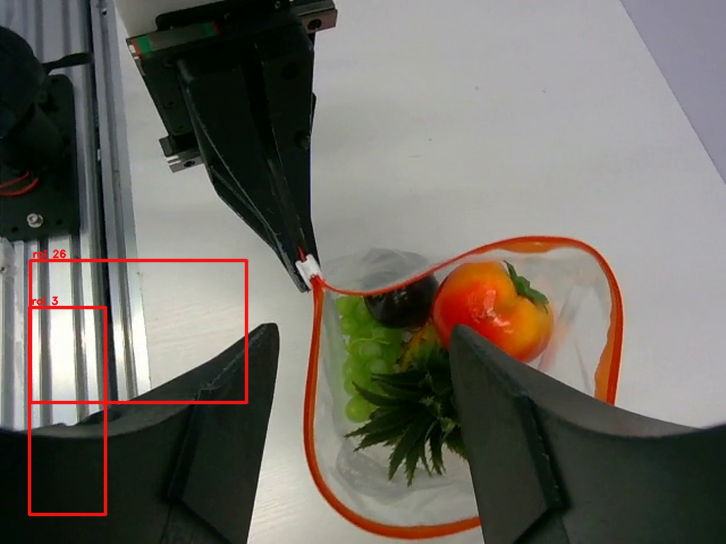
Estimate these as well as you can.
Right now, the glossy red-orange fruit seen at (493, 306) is 14.7 cm from the gripper tips.
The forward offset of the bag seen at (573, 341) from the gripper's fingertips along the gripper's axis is 16.4 cm.
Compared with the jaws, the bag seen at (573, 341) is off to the right.
